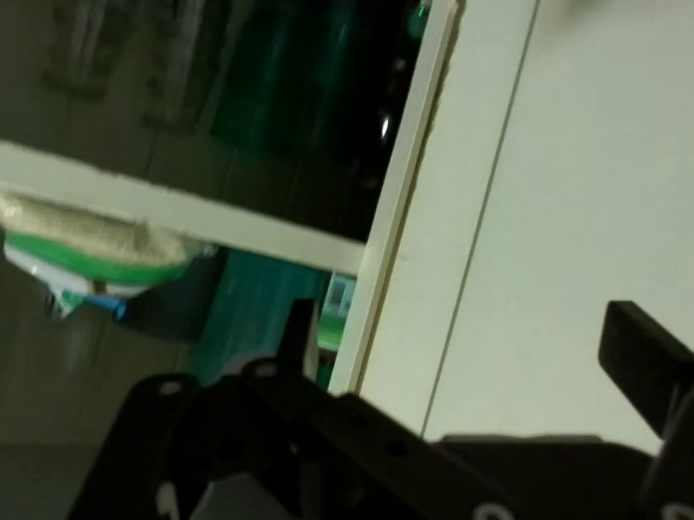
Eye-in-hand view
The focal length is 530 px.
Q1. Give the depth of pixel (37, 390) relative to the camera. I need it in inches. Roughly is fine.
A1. 21

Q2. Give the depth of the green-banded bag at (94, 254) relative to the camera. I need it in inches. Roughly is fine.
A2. 12

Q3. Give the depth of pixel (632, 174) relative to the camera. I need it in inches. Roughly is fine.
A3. 9

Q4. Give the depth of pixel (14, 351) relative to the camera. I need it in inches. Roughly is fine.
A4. 20

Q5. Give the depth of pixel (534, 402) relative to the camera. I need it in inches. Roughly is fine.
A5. 10

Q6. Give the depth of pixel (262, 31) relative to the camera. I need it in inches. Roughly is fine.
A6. 21

